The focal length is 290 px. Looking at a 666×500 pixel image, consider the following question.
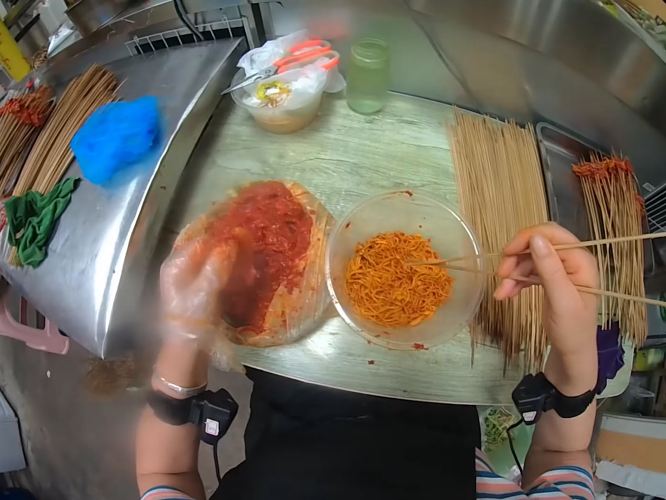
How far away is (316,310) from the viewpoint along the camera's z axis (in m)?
0.33

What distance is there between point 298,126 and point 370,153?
0.437 ft

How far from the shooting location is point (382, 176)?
0.45 m

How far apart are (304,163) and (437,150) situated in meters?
0.24

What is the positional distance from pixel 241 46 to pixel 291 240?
41.1cm

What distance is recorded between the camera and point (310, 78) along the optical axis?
0.40 m

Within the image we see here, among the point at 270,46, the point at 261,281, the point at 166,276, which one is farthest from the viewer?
the point at 270,46

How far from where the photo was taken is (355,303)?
35.4cm

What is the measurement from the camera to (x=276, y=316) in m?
0.34

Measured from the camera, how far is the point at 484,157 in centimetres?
45.0

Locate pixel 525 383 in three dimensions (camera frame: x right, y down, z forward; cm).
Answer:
(18.9, 13.2, 21.6)

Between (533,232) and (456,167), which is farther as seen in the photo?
(456,167)

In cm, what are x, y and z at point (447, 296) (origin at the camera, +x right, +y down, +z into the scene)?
(14.2, 5.8, 33.5)

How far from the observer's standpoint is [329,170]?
1.511 feet

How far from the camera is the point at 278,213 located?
351 millimetres

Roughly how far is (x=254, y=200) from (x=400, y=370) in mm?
303

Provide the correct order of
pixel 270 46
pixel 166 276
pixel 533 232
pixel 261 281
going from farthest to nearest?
pixel 270 46 > pixel 261 281 > pixel 166 276 > pixel 533 232

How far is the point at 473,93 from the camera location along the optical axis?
0.47 meters

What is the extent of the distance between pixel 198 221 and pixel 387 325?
0.29m

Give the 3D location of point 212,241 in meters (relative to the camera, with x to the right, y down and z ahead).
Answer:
(-0.113, -0.008, 0.254)

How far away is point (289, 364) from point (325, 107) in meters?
0.45

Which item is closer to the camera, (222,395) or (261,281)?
(222,395)
